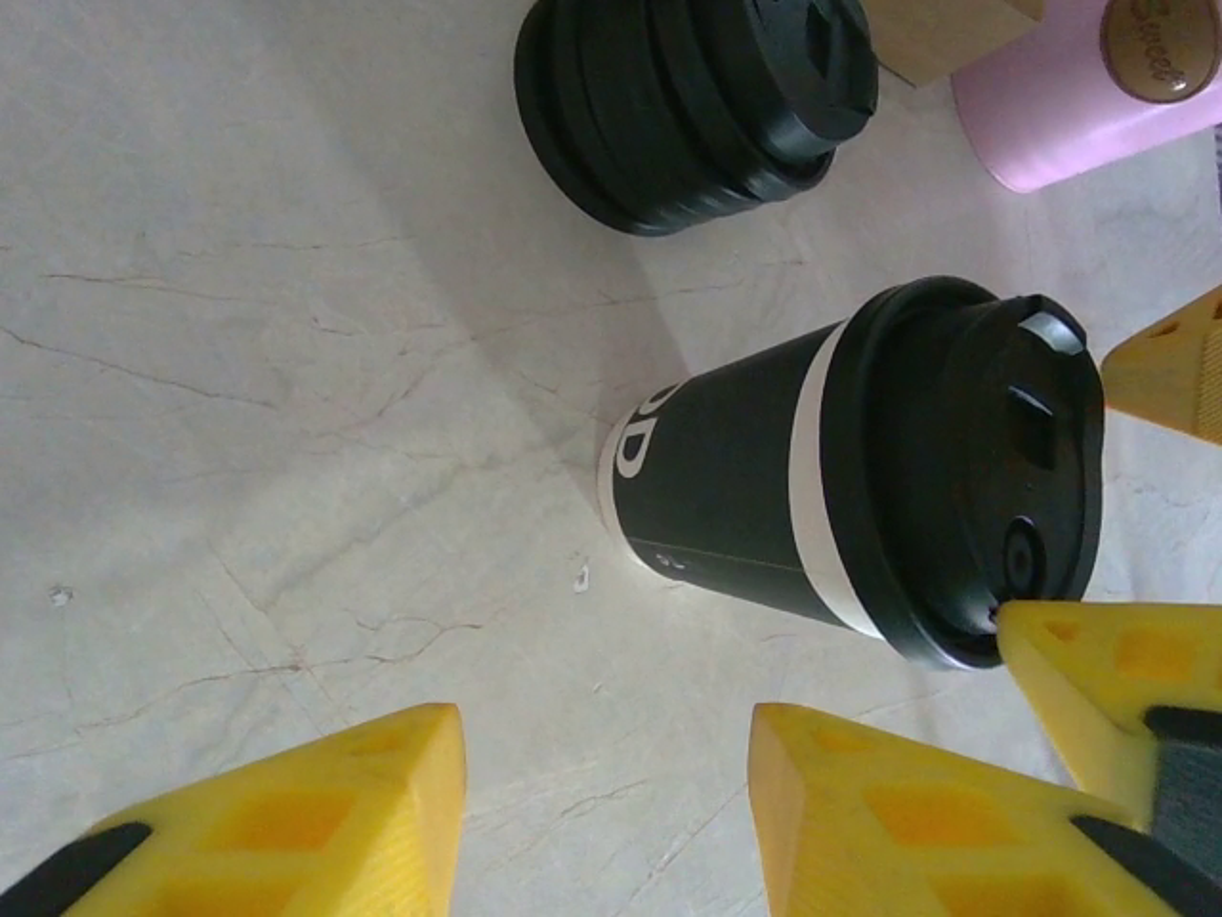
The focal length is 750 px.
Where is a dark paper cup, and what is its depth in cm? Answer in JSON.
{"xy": [884, 476], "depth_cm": 14.9}
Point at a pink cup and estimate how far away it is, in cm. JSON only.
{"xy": [1114, 77], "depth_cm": 32.4}
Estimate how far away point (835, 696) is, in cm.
30.2
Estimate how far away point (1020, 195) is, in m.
0.407
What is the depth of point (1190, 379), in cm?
16.8
